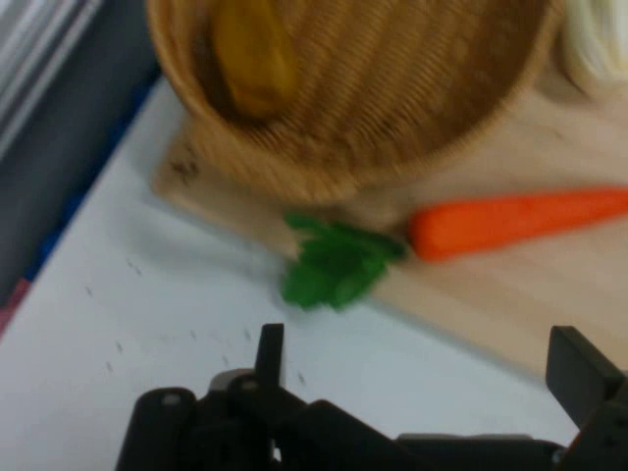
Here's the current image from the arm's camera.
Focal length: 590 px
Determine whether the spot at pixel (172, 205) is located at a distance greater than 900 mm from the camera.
No
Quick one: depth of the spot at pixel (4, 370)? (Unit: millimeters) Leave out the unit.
435
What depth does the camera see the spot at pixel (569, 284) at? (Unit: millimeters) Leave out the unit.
424
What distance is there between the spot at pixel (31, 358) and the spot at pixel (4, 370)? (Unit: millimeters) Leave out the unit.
21
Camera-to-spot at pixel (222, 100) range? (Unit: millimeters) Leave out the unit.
435
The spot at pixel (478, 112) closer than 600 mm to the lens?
Yes
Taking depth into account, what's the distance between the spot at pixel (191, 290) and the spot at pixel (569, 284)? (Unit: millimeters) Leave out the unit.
271
